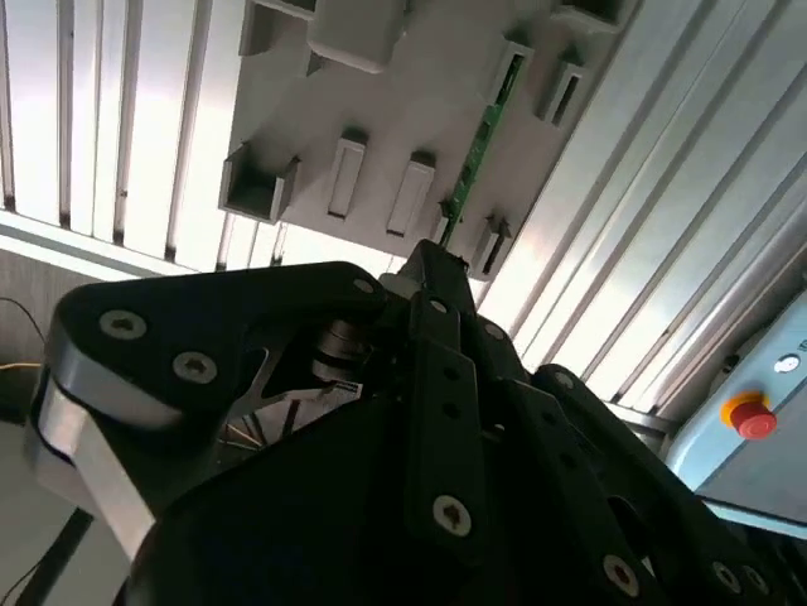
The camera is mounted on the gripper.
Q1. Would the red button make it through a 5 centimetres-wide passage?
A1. yes

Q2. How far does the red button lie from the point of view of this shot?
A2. 37.7 centimetres

